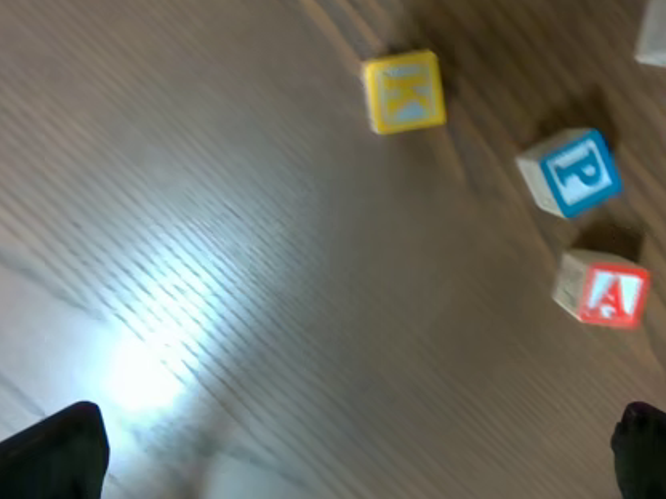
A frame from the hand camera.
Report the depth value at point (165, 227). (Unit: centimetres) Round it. 27 cm
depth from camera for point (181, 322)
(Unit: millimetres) 277 mm
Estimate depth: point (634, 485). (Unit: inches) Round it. 3 in
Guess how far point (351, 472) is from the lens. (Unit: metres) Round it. 0.30 m
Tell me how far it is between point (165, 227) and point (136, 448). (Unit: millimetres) 129 mm
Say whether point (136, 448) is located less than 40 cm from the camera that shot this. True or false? True
